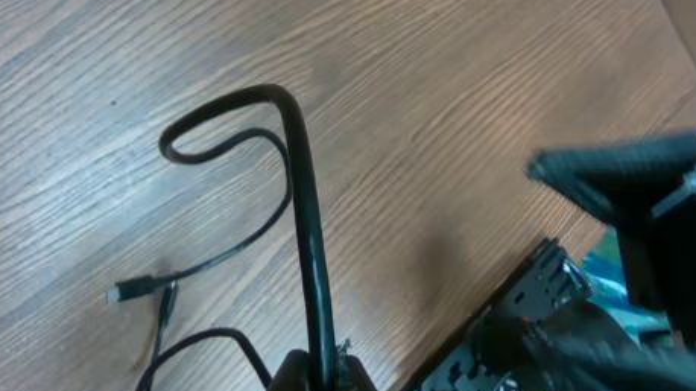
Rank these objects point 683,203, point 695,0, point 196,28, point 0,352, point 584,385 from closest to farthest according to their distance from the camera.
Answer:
point 584,385
point 683,203
point 0,352
point 196,28
point 695,0

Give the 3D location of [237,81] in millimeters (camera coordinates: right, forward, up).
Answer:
(-106, 473, 110)

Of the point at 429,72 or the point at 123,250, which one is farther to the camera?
the point at 429,72

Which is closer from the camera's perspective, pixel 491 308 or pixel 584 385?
pixel 584 385

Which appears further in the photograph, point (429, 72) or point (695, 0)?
point (695, 0)

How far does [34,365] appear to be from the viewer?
38.5 centimetres

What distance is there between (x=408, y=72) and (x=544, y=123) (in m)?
0.203

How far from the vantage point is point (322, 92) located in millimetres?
508

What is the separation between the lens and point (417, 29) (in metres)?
0.563

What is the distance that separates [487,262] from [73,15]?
0.488m

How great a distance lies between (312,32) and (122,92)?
19.6 cm

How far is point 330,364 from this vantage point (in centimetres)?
8.7

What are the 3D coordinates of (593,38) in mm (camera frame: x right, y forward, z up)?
(332, 679, 212)

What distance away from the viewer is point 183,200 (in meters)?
0.443

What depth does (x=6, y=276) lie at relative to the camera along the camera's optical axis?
1.253 ft

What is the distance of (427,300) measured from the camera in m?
0.540

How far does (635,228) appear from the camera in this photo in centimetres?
27.6

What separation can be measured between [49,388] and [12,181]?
0.561 ft

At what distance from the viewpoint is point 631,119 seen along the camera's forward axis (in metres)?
0.698

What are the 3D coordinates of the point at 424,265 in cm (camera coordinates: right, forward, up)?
(8.3, 54.2, -7.6)

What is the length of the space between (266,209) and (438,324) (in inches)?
9.02

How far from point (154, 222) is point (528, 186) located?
17.01 inches

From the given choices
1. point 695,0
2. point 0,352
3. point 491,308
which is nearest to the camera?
point 0,352
